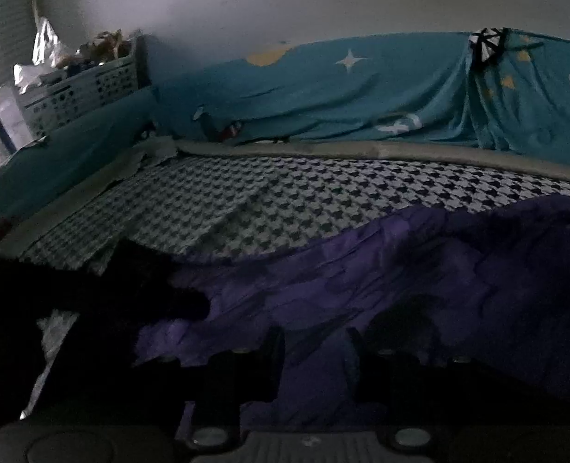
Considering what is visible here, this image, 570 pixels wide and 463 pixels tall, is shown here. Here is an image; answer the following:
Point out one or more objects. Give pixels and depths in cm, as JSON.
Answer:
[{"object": "purple garment", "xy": [446, 267], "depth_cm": 19.0}, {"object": "white basket", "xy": [85, 91], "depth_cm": 69.5}]

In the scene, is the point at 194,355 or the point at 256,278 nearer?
the point at 194,355

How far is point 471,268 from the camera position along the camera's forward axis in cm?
18.1

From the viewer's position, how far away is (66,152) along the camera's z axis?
0.590 m

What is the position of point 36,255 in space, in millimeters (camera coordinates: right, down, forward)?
(-410, 30, 460)

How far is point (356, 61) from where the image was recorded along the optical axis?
1.504 feet

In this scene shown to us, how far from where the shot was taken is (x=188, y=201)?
0.491 m

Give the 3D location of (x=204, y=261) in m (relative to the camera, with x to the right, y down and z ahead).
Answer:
(-0.076, 0.028, 0.321)

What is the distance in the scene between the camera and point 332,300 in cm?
23.7

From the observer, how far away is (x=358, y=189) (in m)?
0.390

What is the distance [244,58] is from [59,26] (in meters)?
1.114

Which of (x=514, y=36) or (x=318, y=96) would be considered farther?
(x=318, y=96)

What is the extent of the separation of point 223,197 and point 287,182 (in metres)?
0.091

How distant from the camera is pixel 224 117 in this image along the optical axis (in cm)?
64.2

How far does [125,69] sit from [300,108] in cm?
56.7

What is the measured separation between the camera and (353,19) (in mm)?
496

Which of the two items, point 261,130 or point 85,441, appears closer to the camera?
point 85,441

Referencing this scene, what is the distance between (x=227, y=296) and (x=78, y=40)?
128.2 centimetres
